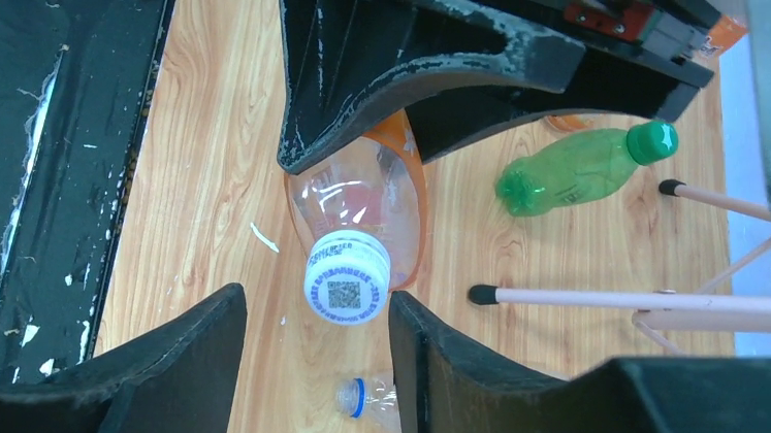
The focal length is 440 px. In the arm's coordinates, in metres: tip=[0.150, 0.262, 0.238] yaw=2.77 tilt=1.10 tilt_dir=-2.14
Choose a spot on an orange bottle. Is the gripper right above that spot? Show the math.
Orange bottle: at (357, 198)
Where the gripper would land: (312, 299)
Error right in the image: about 0.020 m
Error up in the image: about 0.039 m
Image right, in the arm's axes = (cos(yaw), sin(yaw)) = (cos(2.77), sin(2.77)) = (-0.932, 0.363)
Image up, in the arm's axes = (-sin(yaw), cos(yaw)) = (-0.363, -0.932)
Move = error right * image right + error up * image up = 0.020 * (-0.932, 0.363) + 0.039 * (-0.363, -0.932) = (-0.033, -0.029) m
Target = tip + move = (0.150, 0.262) + (-0.033, -0.029) = (0.117, 0.233) m
Length of the move = sqrt((-0.033)^2 + (-0.029)^2) = 0.044 m
Lined up (within 0.02 m)? 0.044 >= 0.02, so no
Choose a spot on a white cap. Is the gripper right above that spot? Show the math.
White cap: at (348, 263)
Where the gripper would land: (312, 299)
Error right in the image: about 0.010 m
Error up in the image: about 0.011 m
Image right, in the arm's axes = (cos(yaw), sin(yaw)) = (cos(2.77), sin(2.77)) = (-0.932, 0.363)
Image up, in the arm's axes = (-sin(yaw), cos(yaw)) = (-0.363, -0.932)
Move = error right * image right + error up * image up = 0.010 * (-0.932, 0.363) + 0.011 * (-0.363, -0.932) = (-0.013, -0.007) m
Target = tip + move = (0.150, 0.262) + (-0.013, -0.007) = (0.137, 0.255) m
Length of the move = sqrt((-0.013)^2 + (-0.007)^2) = 0.015 m
Lined up (within 0.02 m)? 0.015 < 0.02, so yes
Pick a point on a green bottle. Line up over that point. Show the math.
Green bottle: at (579, 170)
Where the gripper would land: (312, 299)
Error right in the image: about 0.267 m
Error up in the image: about 0.117 m
Image right, in the arm's axes = (cos(yaw), sin(yaw)) = (cos(2.77), sin(2.77)) = (-0.932, 0.363)
Image up, in the arm's axes = (-sin(yaw), cos(yaw)) = (-0.363, -0.932)
Move = error right * image right + error up * image up = 0.267 * (-0.932, 0.363) + 0.117 * (-0.363, -0.932) = (-0.291, -0.012) m
Target = tip + move = (0.150, 0.262) + (-0.291, -0.012) = (-0.141, 0.250) m
Length of the move = sqrt((-0.291)^2 + (-0.012)^2) = 0.291 m
Already lined up (within 0.02 m)? 0.291 >= 0.02, so no
